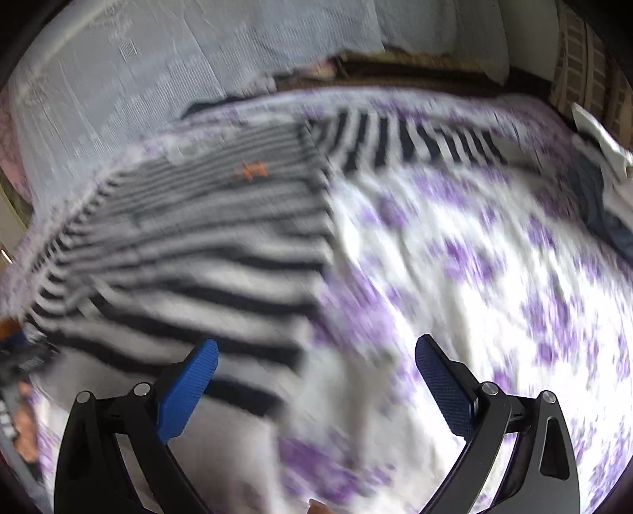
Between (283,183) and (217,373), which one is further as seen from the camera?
(283,183)

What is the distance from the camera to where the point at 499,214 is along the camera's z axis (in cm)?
17.3

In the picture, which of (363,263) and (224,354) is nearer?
(224,354)

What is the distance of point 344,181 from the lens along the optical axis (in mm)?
225

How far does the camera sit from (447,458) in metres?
0.08

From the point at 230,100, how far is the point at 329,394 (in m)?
0.74

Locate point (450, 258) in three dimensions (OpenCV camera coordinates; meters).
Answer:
(0.092, -0.007, 0.151)

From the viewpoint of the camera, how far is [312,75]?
493 mm

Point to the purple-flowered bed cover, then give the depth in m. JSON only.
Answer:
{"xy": [475, 257], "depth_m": 0.149}

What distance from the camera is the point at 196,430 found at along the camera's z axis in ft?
0.32

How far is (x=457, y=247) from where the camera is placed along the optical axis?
156mm

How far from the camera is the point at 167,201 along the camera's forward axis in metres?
0.24

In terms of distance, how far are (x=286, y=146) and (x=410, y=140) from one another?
15.8 centimetres

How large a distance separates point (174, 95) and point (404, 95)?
0.64 m

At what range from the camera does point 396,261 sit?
0.16 metres

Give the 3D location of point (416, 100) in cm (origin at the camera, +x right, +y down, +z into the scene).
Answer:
(16.6, -28.4, 31.3)

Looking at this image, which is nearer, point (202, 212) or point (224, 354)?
point (224, 354)

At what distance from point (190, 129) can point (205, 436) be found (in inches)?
22.10
